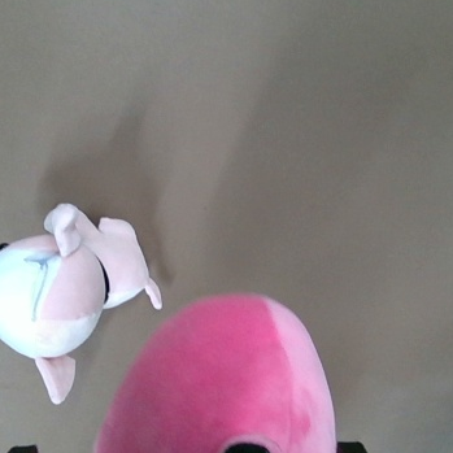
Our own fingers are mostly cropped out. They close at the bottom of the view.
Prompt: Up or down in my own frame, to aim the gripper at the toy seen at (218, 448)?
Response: Move the gripper down.

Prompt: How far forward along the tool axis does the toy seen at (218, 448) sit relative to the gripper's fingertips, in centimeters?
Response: 4.7 cm or so.

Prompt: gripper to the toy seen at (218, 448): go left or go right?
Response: Going by the photo, right.

